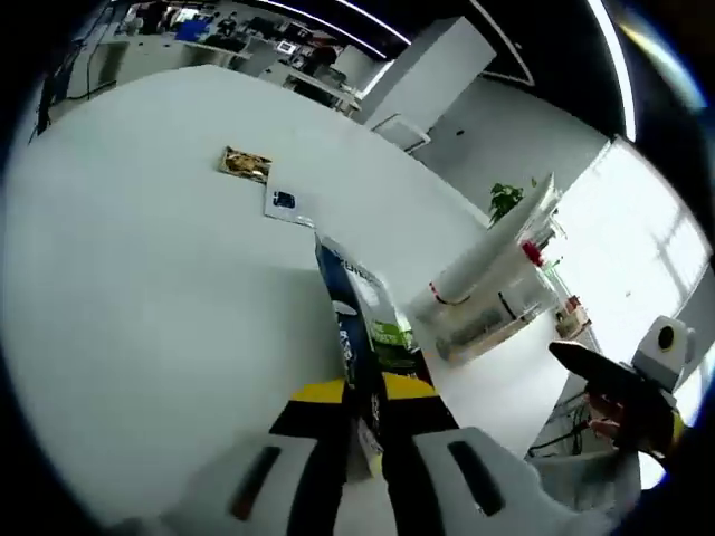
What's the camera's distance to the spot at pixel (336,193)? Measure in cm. I'd estimate 31.0 cm.
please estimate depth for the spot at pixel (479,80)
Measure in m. 2.552 m, roughly.
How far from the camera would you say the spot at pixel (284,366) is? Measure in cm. 12.5 cm.
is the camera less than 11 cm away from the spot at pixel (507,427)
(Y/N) N
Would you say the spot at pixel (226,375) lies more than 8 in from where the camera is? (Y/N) N
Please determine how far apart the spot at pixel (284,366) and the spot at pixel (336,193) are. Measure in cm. About 24.4 cm apart.
